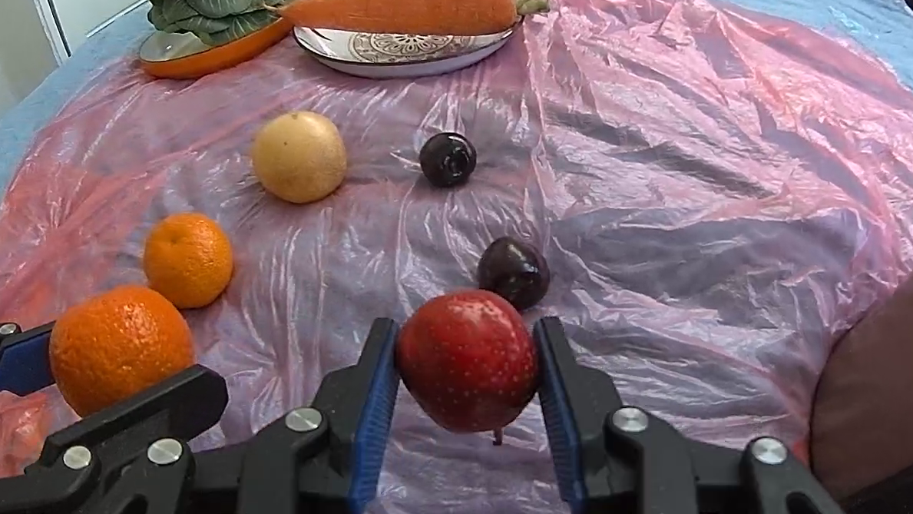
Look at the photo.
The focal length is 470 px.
Suppose the photo fades out column by column, beginning on the right. Is the pink plastic bag at (724, 182) gone before the middle of the picture?
=> yes
With only rightward moves allowed in the camera's view, which of the red apple or the orange at (186, 259) should be moved to close the gap between them?
=> the orange
To keep a tool well away from the red apple, on which side of the orange at (186, 259) should it wait, right or left in the image?
=> left
With view-space z negative in front of the camera, would the orange at (186, 259) or the red apple have a z of smaller magnitude? Answer the orange at (186, 259) or the red apple.
=> the red apple
To bring the camera into contact with one of the red apple or the orange at (186, 259), which needs more travel?
=> the orange
